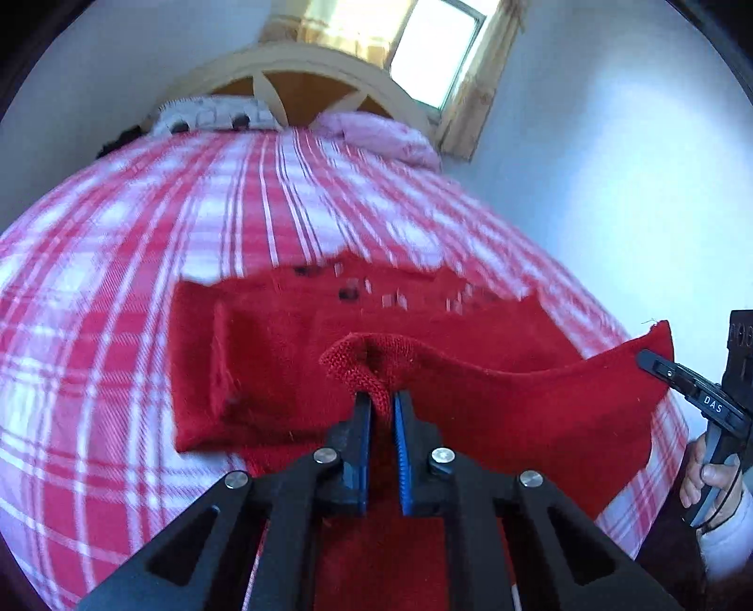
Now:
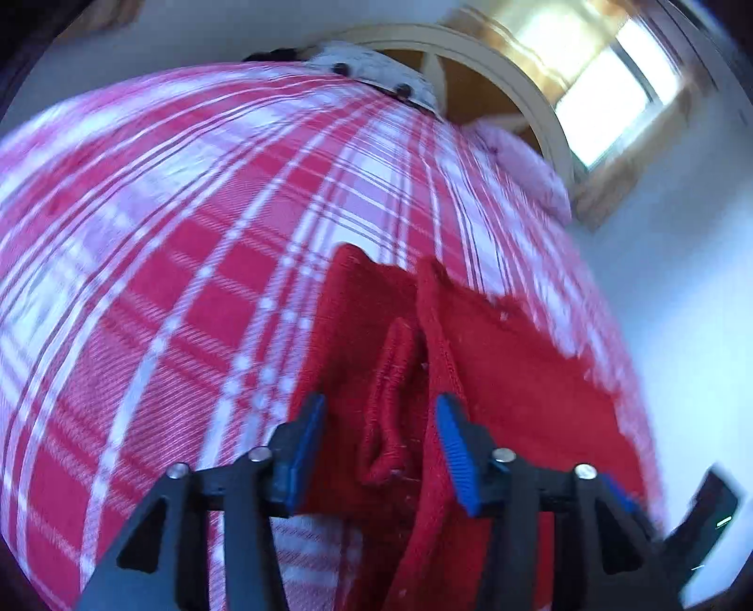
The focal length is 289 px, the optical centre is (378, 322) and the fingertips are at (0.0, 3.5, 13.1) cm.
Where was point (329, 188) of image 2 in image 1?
[175, 240]
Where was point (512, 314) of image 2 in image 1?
[344, 265]
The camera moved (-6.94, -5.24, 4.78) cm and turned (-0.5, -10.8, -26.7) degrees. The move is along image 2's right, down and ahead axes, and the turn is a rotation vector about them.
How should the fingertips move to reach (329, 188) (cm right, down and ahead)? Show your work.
Match in image 1: (175, 240)
Lens distortion: too large to triangulate
Depth by eye ≈ 24.2 cm
Right of the camera ≈ -4.4 cm
Down from the camera ≈ -12.3 cm
From the fingertips = (right, down, depth) - fingertips = (-4.4, -12.3, 24.2) - (0.0, 3.5, 13.1) = (-4.4, -15.8, 11.1) cm
Between the fingers? no
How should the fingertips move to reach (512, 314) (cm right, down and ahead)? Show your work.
Match in image 1: (344, 265)
Lens distortion: too large to triangulate
Depth by eye ≈ 26.1 cm
Right of the camera ≈ 13.1 cm
Down from the camera ≈ -0.8 cm
From the fingertips = (right, down, depth) - fingertips = (13.1, -0.8, 26.1) - (0.0, 3.5, 13.1) = (13.1, -4.3, 13.0) cm
Between the fingers? no
